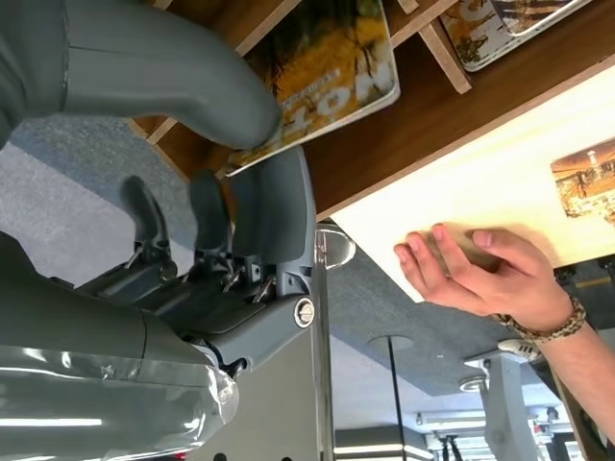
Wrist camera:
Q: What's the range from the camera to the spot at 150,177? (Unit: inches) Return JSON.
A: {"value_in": 55.0}
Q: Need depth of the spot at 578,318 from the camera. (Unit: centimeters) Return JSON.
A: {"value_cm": 44.0}
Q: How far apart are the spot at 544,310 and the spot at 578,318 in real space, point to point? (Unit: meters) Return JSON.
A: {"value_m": 0.040}
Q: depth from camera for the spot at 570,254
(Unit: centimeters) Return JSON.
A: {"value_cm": 48.1}
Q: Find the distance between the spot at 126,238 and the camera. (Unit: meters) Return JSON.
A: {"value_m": 1.652}
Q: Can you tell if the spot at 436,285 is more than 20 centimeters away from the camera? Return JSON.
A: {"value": true}
